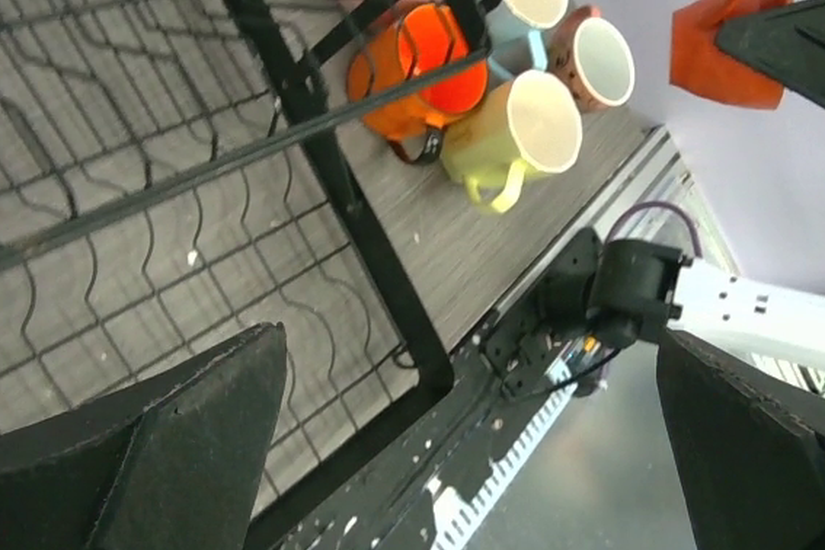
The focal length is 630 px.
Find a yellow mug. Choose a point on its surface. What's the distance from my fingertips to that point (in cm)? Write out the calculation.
Where the fingertips would meet: at (469, 332), depth ≈ 14.9 cm
Yellow mug: at (512, 144), depth ≈ 48.4 cm
Ahead = object depth - fingertip depth = 48.4 - 14.9 = 33.5 cm
Right of the fingertips ≈ 2.8 cm
Down from the fingertips ≈ -10.4 cm
Distance = √(ahead² + right² + down²) = √(33.5² + 2.8² + (-10.4)²) = 35.2 cm
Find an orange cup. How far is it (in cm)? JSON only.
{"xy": [418, 45], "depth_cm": 47.2}
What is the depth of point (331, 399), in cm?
45.7
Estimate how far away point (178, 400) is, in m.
0.095
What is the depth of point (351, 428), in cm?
46.3
